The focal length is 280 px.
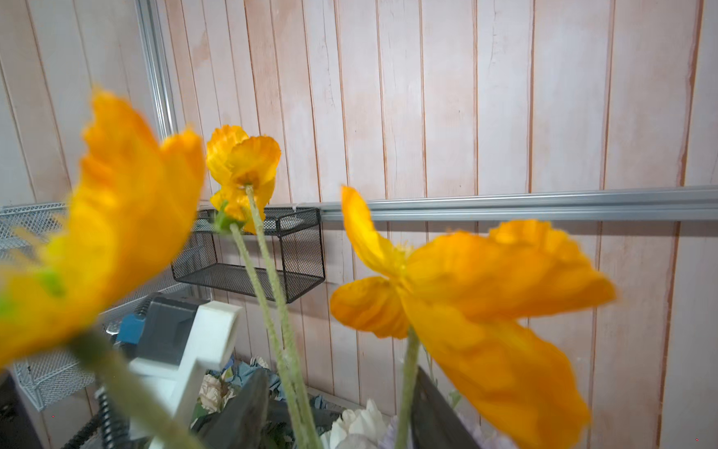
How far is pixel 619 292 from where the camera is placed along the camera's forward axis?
0.38 metres

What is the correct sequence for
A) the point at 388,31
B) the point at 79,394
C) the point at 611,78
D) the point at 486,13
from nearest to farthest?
the point at 611,78 → the point at 486,13 → the point at 388,31 → the point at 79,394

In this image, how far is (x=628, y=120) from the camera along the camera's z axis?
13.84 inches

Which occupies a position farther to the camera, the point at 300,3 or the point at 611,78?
the point at 300,3

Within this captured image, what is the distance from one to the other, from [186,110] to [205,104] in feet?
0.25

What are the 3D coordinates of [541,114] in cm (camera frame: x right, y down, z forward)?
(23.7, -13.6, 38.5)

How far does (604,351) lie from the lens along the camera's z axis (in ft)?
1.30

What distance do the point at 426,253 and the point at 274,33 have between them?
23.95 inches

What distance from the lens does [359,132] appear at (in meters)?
0.50

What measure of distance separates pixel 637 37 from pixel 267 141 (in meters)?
0.43

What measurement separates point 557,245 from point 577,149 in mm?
387

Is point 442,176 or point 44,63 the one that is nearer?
point 442,176

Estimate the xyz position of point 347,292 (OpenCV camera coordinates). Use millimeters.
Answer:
(-5, 23, 97)

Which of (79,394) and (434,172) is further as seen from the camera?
(79,394)

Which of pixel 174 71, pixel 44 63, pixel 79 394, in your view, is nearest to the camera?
pixel 44 63

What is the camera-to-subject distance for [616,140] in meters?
0.36

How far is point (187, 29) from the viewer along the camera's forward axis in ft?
2.03

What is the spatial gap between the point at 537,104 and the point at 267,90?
477 millimetres

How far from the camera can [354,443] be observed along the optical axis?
0.15 metres

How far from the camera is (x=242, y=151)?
139mm

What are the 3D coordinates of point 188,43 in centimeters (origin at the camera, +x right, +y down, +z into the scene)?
(-41.2, -41.0, 62.6)

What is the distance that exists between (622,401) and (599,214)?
0.25m

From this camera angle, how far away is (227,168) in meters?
0.14
